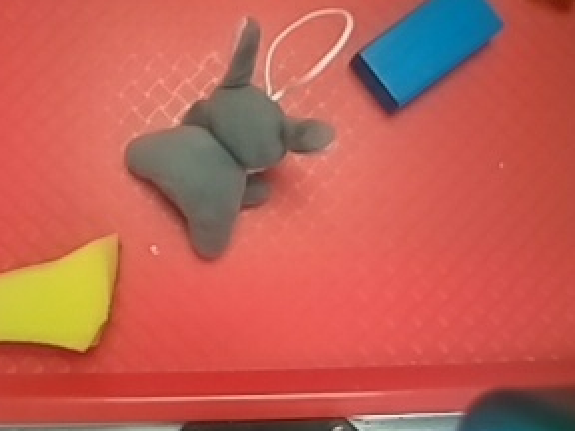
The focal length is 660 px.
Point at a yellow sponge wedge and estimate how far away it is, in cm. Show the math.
Position in the image: (48, 300)
Edges: (38, 265), (67, 350)
Span in pixels = √((67 − 38)² + (350 − 265)²) = 90 px
Real span ≈ 3.5 cm
Depth = focal length × real span / span in pixels = 660 × 3.5 / 90 = 25.7 cm
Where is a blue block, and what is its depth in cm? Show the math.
Position in the image: (428, 42)
Edges: (372, 87), (486, 0)
Span in pixels = √((486 − 372)² + (87 − 0)²) = 143 px
Real span ≈ 6.3 cm
Depth = focal length × real span / span in pixels = 660 × 6.3 / 143 = 29.1 cm
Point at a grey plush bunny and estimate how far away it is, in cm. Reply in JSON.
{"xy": [218, 156], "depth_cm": 25.2}
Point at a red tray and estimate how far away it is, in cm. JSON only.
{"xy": [208, 388], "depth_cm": 27.0}
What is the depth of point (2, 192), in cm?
28.3
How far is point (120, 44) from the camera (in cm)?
28.7
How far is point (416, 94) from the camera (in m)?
0.281
